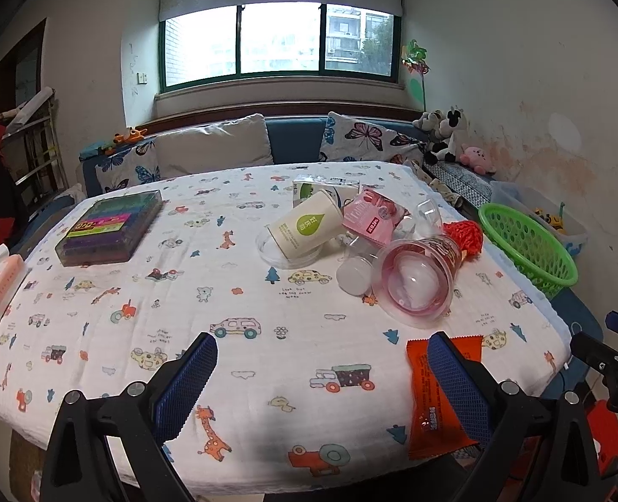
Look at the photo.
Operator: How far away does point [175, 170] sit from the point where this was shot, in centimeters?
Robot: 113 cm
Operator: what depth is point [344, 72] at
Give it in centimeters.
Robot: 182 cm
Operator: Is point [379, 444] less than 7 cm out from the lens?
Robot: nope
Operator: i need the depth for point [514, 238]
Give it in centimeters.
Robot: 50 cm
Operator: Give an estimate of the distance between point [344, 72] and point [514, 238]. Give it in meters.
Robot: 2.00 m
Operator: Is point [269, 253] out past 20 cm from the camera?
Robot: yep
